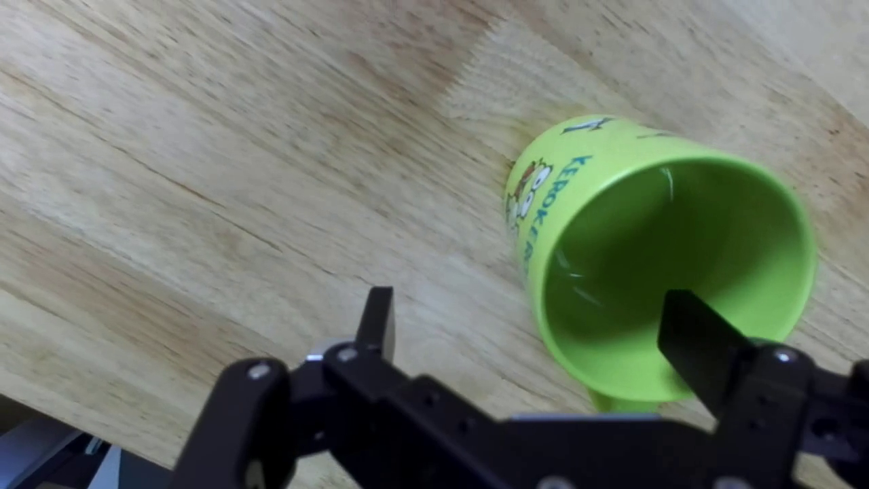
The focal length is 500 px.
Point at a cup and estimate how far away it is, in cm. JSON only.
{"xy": [651, 252], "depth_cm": 23.7}
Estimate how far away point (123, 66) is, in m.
0.22
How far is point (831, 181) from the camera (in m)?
0.24
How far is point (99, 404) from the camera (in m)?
0.29
